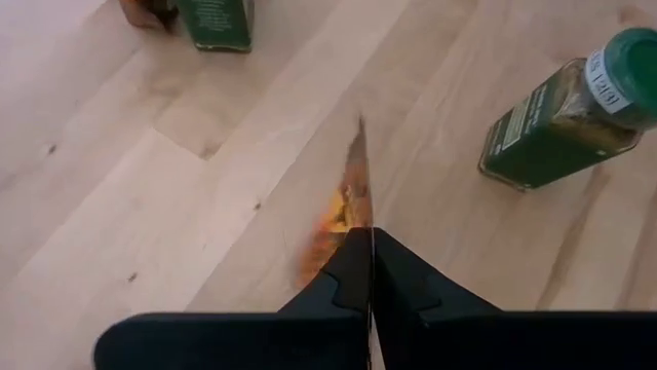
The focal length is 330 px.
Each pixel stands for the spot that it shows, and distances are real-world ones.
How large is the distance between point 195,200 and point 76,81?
0.396 ft

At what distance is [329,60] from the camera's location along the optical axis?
0.253m

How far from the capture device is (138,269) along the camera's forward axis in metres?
0.197

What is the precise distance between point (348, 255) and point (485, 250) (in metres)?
0.174

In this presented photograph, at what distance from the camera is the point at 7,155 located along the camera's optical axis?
0.680 feet

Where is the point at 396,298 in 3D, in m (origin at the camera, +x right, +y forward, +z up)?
(0.013, 0.068, -0.022)

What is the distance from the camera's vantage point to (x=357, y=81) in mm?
250

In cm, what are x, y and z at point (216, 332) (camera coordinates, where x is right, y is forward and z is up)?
(-1.2, 3.5, -1.5)

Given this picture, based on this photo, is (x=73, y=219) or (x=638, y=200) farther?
(x=638, y=200)

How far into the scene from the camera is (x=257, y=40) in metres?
0.251

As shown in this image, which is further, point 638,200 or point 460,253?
point 638,200

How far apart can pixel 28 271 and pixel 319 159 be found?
0.185 m

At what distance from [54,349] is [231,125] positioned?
163 mm

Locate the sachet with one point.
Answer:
(345, 206)

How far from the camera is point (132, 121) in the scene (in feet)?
0.729

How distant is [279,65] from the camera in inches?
9.71

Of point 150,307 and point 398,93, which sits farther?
point 398,93

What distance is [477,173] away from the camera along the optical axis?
239mm
